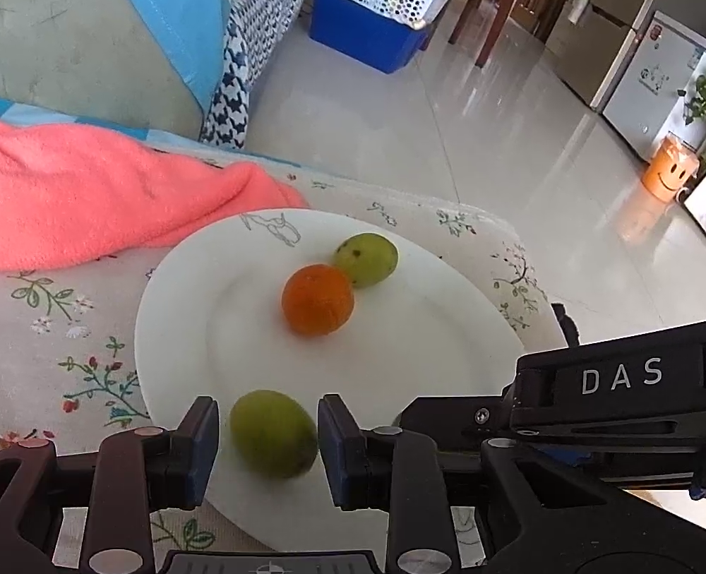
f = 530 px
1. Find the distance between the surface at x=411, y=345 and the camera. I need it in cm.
Around 27.0 centimeters.
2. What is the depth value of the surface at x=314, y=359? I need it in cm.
Around 23.8 centimeters.
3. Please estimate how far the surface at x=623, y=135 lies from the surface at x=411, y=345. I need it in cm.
Around 272.8 centimeters.
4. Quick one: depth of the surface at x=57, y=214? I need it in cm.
Around 22.0 centimeters.
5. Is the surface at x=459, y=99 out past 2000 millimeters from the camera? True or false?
False.
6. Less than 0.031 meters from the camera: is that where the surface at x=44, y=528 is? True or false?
False.
